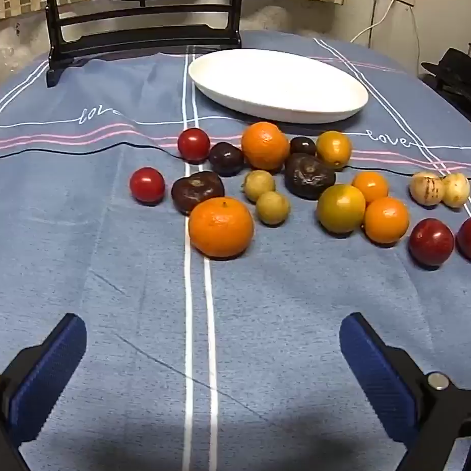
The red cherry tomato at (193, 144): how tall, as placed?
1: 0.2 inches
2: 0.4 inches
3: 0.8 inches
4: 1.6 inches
3
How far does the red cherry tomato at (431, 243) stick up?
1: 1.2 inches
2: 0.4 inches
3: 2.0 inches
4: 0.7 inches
1
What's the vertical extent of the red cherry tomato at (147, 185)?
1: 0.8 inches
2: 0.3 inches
1
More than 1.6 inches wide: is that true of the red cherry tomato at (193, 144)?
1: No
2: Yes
1
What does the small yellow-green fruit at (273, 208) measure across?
1.0 inches
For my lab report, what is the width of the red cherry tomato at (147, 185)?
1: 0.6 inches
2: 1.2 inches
2
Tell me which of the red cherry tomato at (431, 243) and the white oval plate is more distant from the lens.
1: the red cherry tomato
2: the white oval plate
2
